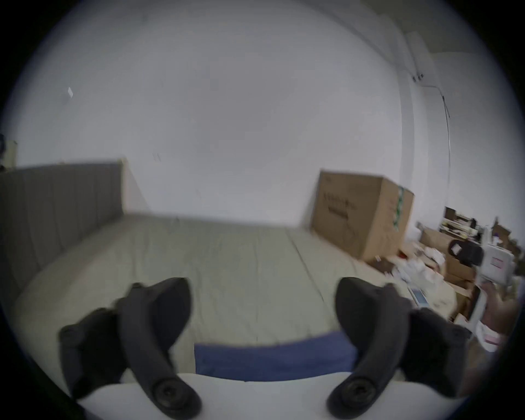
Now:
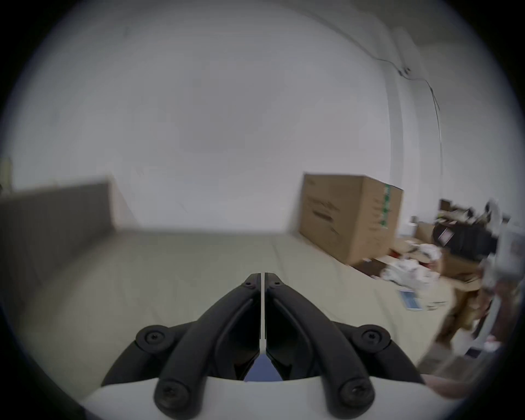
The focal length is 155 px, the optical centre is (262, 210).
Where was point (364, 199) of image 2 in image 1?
[382, 199]
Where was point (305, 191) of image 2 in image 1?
[320, 188]
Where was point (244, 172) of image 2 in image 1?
[263, 164]
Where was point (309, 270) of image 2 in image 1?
[328, 264]
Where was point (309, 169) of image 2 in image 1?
[326, 167]
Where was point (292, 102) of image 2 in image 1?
[314, 99]
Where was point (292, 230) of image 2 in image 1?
[305, 225]
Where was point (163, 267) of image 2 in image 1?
[182, 255]
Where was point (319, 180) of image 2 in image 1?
[336, 178]
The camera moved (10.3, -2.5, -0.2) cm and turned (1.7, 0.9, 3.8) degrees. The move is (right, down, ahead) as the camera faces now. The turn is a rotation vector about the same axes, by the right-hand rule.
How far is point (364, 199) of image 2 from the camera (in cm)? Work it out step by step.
In image 1: (382, 199)
Lens distortion: too large to triangulate
Depth by eye ≈ 70.2 cm
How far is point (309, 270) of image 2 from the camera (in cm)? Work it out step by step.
In image 1: (328, 264)
Lens distortion: too large to triangulate
Depth by eye ≈ 69.0 cm
